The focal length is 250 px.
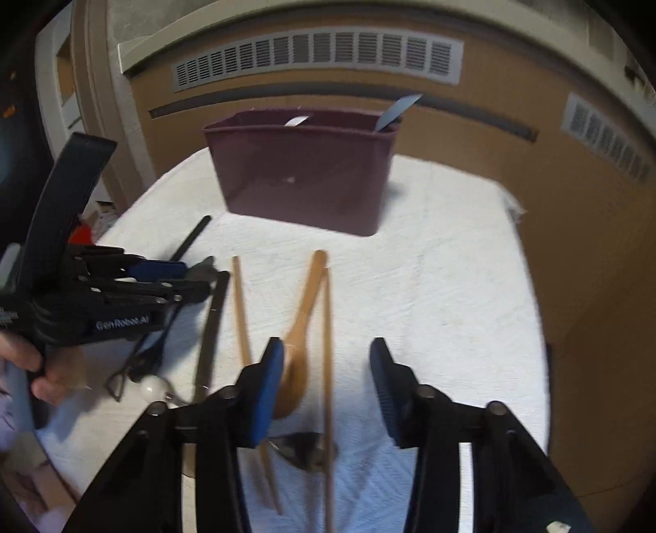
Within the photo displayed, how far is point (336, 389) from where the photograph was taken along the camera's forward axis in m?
0.151

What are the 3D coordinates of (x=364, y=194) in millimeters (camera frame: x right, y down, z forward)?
(33, -72, 208)

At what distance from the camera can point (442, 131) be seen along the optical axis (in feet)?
1.083

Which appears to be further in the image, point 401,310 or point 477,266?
point 477,266

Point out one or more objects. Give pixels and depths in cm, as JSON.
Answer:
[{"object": "wooden spoon", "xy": [299, 344], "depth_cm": 17.0}]

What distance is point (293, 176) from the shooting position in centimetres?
21.4

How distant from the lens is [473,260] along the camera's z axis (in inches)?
8.76

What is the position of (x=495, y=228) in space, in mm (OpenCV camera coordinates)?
(208, -62, 257)

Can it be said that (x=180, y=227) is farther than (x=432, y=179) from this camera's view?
No

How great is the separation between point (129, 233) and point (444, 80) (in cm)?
50.9

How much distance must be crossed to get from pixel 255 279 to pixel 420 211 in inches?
7.75

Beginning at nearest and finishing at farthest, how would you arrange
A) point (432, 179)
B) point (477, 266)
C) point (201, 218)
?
point (477, 266), point (201, 218), point (432, 179)

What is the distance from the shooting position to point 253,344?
0.173 meters

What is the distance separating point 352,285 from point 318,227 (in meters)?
0.080

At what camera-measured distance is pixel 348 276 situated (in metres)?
0.212

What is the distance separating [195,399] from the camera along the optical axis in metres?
0.142

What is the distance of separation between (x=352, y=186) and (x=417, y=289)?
0.338ft

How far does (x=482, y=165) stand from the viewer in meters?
0.340
